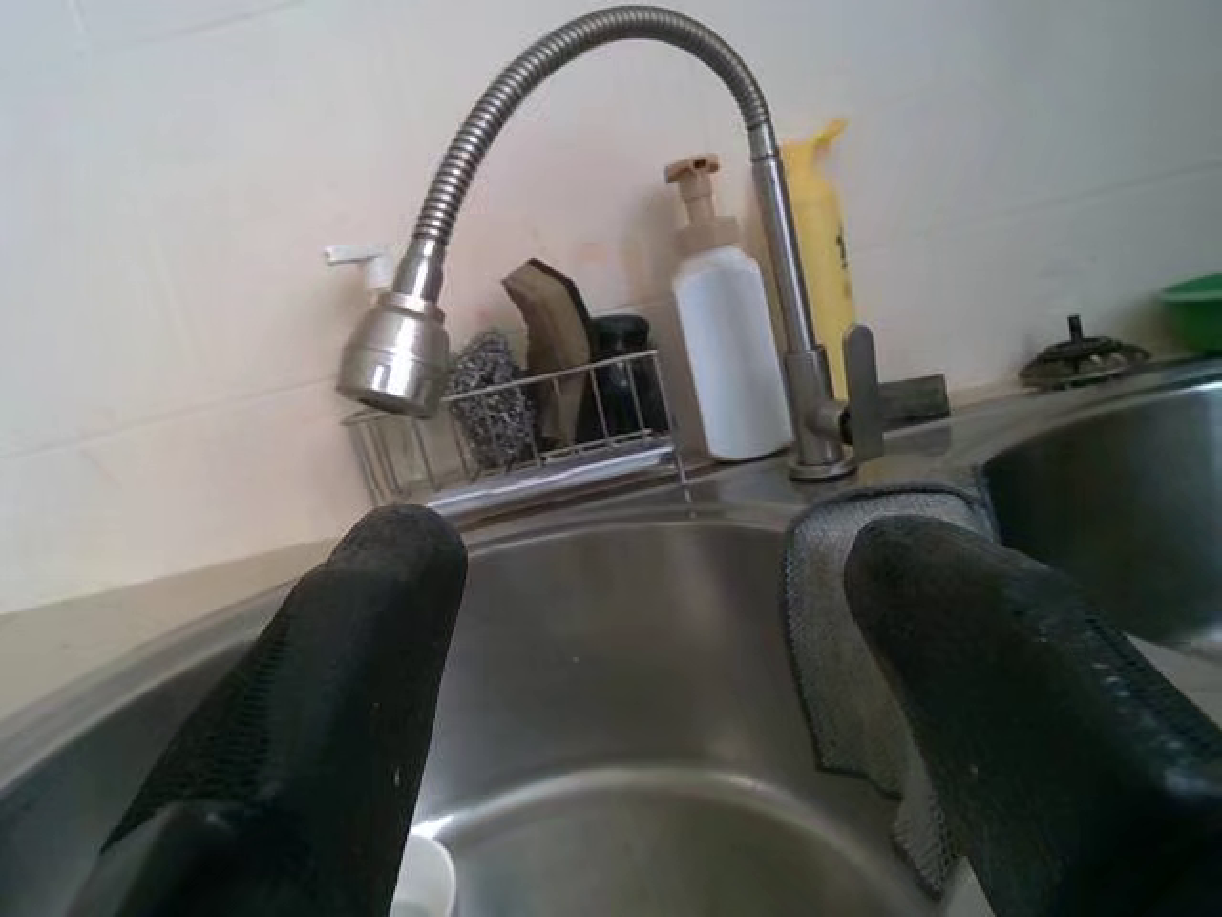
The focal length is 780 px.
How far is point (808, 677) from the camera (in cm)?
37.4
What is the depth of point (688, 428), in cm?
50.8
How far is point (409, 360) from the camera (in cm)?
28.4
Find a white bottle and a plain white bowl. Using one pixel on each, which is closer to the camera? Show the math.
White bottle: pixel (718, 281), depth ≈ 47.3 cm
Plain white bowl: pixel (426, 889), depth ≈ 36.8 cm
Comparison: 36.8 < 47.3
Answer: plain white bowl
